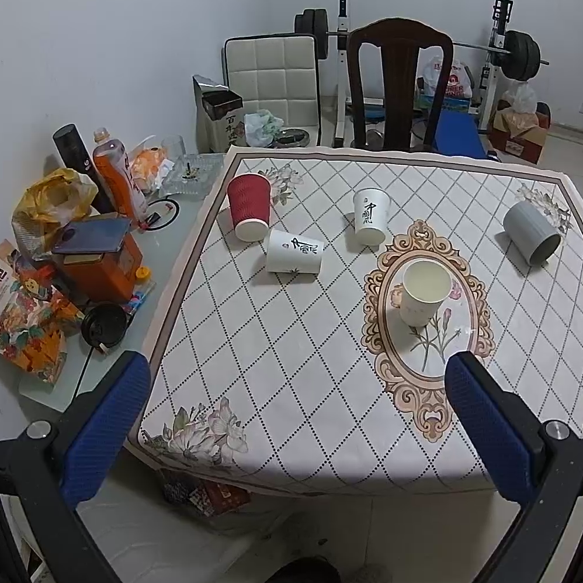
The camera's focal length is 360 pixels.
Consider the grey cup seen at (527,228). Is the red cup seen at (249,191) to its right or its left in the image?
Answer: Left
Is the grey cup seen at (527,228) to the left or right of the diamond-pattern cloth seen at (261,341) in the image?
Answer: Right
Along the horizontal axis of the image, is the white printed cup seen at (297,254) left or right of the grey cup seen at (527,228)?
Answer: Left
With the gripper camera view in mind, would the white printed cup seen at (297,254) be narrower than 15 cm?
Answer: Yes
